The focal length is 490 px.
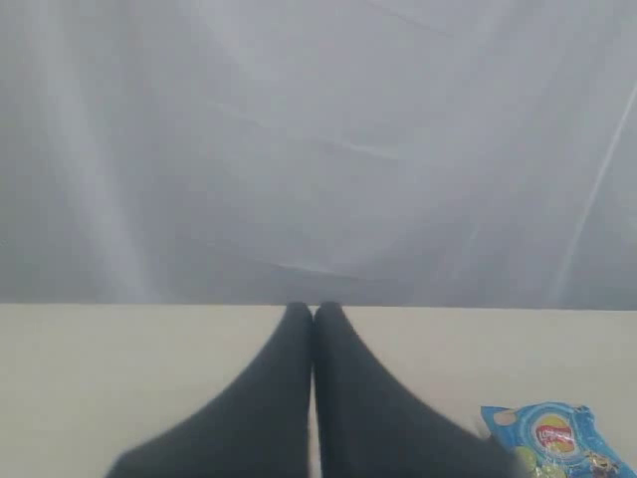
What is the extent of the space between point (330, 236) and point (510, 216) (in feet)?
1.217

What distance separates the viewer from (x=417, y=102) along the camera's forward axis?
0.844 metres

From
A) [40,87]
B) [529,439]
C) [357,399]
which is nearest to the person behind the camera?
[357,399]

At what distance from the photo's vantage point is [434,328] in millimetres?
750

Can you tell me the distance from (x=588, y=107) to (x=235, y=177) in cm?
66.2

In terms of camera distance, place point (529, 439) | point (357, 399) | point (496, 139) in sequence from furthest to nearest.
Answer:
point (496, 139) > point (529, 439) > point (357, 399)

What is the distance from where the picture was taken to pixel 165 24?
704 mm

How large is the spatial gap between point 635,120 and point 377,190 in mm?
519

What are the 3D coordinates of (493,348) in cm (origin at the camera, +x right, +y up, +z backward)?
(26.2, -19.5, -73.4)

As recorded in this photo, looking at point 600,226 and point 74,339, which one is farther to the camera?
point 600,226

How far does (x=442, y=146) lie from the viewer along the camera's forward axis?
2.929 feet

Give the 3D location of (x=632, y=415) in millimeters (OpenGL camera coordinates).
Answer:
(418, -263, -653)

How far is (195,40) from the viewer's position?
723mm

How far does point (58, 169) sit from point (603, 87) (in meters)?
0.945

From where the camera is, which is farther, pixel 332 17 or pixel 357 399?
pixel 332 17

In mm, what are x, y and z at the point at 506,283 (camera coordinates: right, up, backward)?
(412, -144, -1072)

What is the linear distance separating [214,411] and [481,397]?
63.0 cm

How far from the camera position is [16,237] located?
2.537 feet

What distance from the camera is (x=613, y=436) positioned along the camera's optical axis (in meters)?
0.608

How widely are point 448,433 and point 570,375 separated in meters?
0.763

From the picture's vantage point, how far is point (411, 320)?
75.7 cm

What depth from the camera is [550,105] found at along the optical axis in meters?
0.899

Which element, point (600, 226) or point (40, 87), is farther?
point (600, 226)
